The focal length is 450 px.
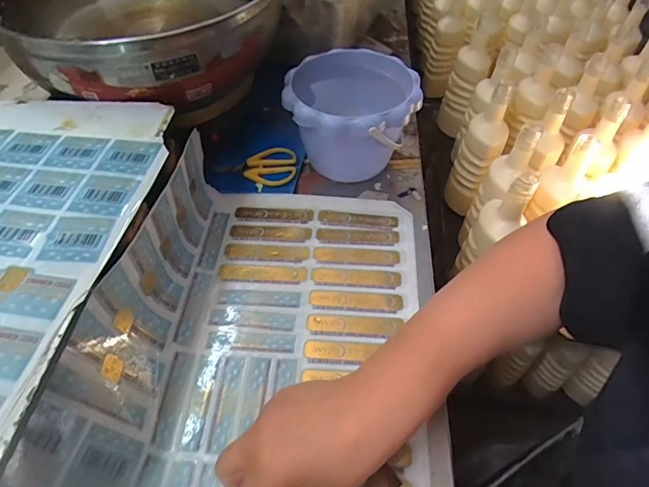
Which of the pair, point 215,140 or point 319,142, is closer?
point 319,142

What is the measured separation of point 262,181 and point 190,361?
23.9cm

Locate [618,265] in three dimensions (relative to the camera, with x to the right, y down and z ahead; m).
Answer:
(0.192, 0.014, 0.292)

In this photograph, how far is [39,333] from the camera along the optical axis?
29.4 cm

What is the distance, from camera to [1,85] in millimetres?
656

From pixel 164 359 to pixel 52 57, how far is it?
0.299 meters

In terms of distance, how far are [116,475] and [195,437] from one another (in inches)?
2.43

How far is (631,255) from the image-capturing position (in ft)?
0.931

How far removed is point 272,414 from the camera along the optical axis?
30.1 cm

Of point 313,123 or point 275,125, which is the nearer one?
point 313,123

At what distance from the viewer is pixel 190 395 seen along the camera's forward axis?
1.280ft

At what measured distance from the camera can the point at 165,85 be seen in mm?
443

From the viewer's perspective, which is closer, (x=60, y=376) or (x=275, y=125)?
(x=60, y=376)

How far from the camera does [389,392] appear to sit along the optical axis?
31.3 cm

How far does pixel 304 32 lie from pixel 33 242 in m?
0.468

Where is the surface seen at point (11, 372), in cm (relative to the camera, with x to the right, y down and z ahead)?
(-19.4, 8.0, 27.8)

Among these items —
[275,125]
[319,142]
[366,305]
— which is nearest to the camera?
[366,305]

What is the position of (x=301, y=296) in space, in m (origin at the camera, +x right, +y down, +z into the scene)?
(-0.024, 0.054, 0.457)

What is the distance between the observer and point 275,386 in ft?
1.302

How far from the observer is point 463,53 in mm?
903

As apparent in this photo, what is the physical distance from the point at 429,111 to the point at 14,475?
43.23 inches

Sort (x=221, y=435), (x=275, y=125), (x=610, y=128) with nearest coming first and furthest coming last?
(x=221, y=435) → (x=275, y=125) → (x=610, y=128)

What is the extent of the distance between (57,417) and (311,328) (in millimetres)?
215
